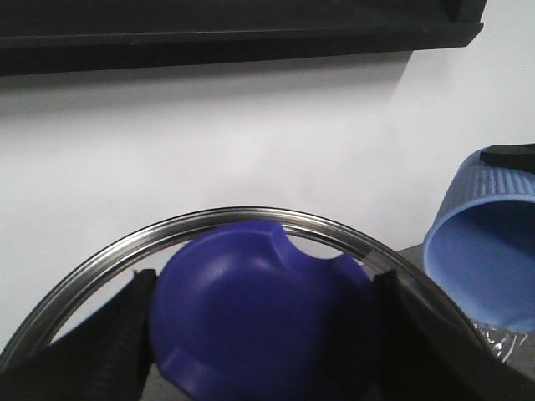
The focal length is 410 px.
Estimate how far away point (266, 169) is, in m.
0.438
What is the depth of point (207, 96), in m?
0.375
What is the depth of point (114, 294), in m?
0.090
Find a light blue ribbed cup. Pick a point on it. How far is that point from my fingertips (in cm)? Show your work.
Where the fingertips would meet: pixel (266, 301), depth ≈ 11.6 cm
Light blue ribbed cup: pixel (480, 240), depth ≈ 26.5 cm
Forward = object depth − fingertip depth = 26.5 − 11.6 = 14.9 cm
Right of the fingertips ≈ 13.6 cm
Down from the fingertips ≈ 0.3 cm
Total distance = √(forward² + right² + down²) = √(14.9² + 13.6² + 0.3²) = 20.2 cm
